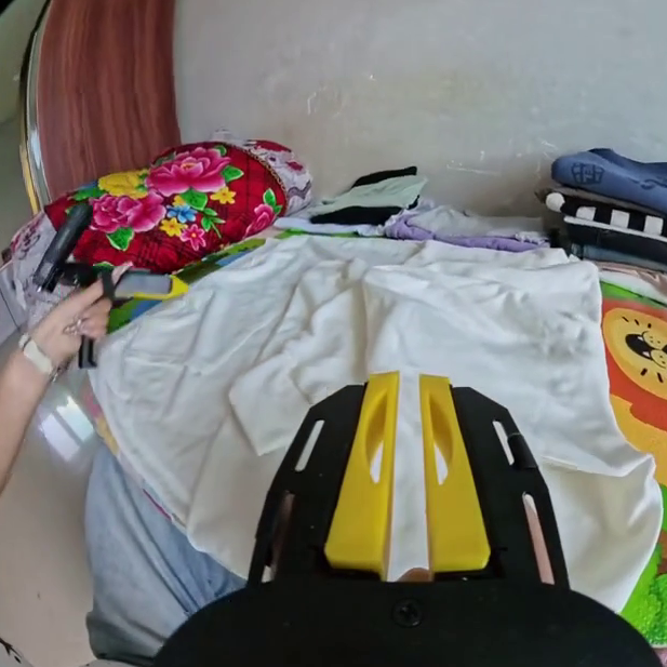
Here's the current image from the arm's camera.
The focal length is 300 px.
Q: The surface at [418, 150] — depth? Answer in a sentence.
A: The estimated depth of the surface at [418, 150] from the camera is 41.9 in.
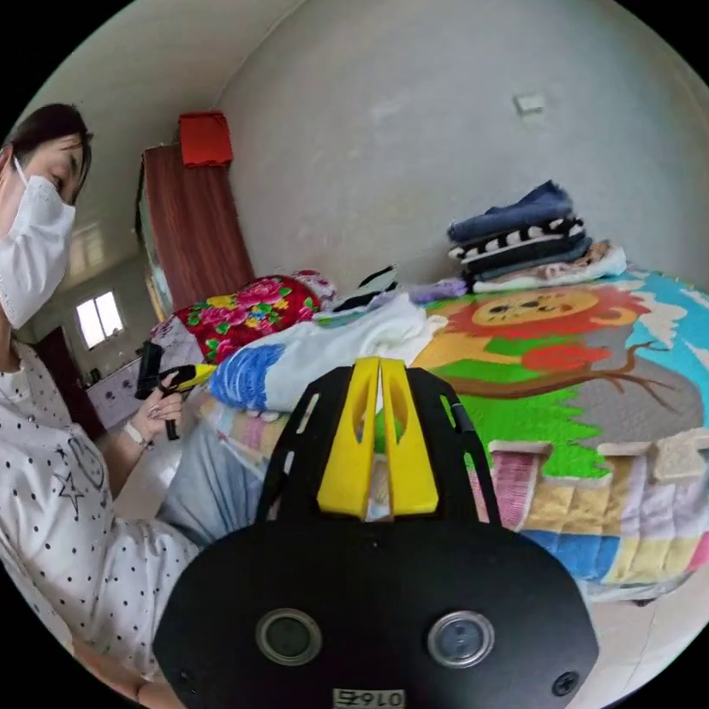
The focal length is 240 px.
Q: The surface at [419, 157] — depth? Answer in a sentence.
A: The estimated depth of the surface at [419, 157] from the camera is 40.9 in.
